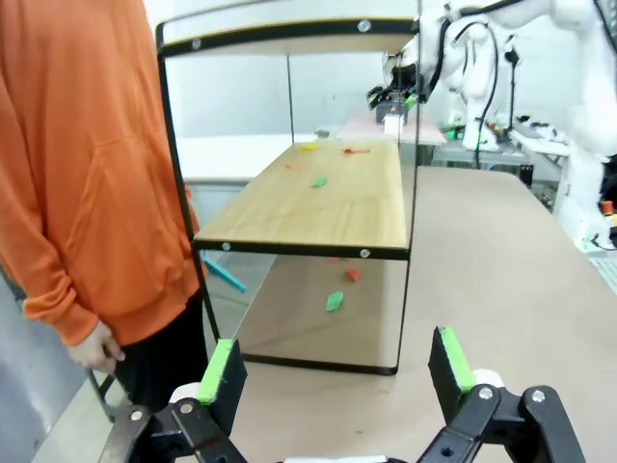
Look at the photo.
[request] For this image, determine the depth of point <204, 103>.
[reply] 202.4 cm
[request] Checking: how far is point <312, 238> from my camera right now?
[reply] 30.5 cm
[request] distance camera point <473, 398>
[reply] 8.4 cm
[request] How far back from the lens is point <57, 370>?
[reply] 124.2 cm
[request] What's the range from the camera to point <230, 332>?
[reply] 160.8 cm
